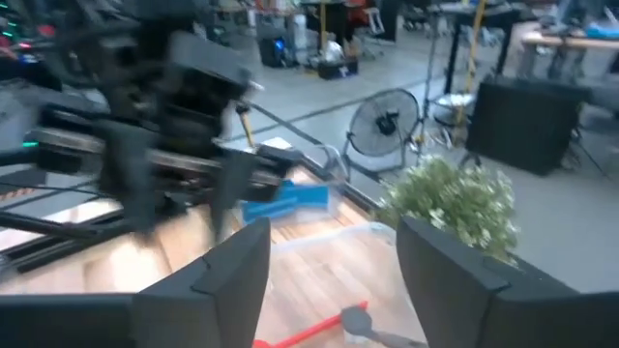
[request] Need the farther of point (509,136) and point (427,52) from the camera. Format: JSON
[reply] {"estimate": "point (427,52)"}
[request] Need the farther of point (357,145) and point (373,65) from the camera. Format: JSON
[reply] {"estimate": "point (373,65)"}
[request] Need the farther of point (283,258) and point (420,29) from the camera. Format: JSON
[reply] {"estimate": "point (420,29)"}
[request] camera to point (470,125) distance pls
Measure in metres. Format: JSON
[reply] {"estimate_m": 2.33}
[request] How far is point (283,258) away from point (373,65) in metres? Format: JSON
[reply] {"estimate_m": 4.72}
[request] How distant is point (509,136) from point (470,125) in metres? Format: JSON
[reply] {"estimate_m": 0.27}
